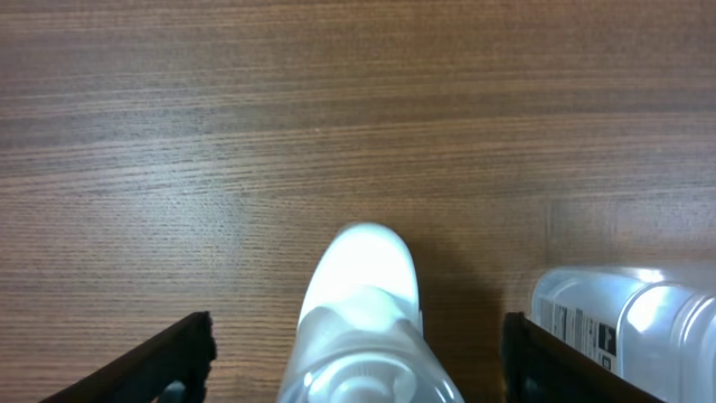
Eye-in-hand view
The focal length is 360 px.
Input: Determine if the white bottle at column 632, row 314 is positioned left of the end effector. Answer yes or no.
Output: No.
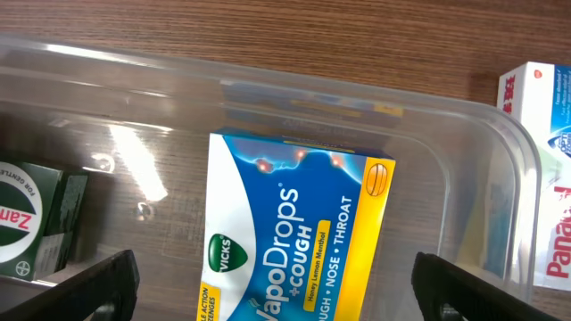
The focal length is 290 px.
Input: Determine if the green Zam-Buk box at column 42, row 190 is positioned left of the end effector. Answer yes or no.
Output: Yes.
